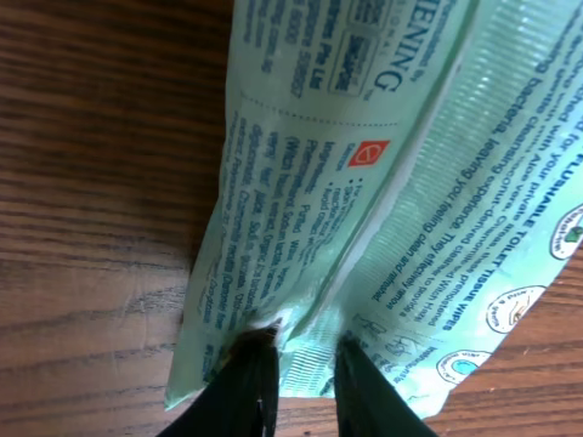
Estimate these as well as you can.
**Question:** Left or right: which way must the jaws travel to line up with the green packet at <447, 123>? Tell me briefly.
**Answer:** To grasp the green packet at <447, 123>, the jaws have to slide right.

